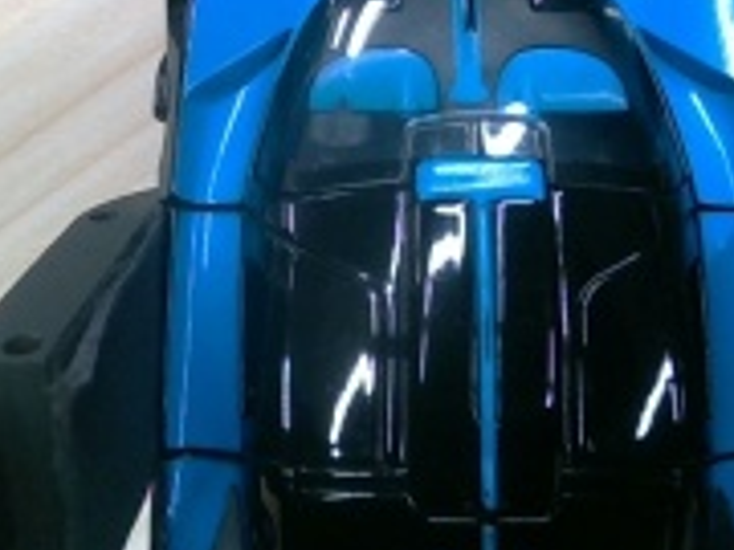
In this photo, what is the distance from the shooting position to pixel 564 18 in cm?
8.4

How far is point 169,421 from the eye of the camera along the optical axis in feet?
0.273

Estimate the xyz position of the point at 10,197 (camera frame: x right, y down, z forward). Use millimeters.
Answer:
(-77, -17, 192)

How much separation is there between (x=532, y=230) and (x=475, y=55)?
0.018m

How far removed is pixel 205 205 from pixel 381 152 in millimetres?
17

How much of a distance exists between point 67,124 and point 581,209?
0.490ft

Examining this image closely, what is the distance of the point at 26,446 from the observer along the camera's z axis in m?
0.066

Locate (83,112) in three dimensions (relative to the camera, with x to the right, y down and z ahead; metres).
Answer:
(-0.065, -0.037, 0.200)

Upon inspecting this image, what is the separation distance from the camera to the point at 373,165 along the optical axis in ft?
0.263

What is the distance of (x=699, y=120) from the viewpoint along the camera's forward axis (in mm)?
83

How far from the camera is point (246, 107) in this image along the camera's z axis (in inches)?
3.22

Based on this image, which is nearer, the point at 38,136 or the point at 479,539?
the point at 479,539

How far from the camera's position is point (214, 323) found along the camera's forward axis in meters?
0.083

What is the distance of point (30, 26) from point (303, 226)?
155mm

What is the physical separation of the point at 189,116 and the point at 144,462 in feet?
0.104

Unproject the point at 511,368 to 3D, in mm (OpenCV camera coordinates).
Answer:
(13, 8, 80)

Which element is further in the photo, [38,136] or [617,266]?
[38,136]

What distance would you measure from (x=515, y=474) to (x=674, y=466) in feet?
0.048

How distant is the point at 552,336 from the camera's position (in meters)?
0.080

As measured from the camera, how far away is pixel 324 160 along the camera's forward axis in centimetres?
8.1
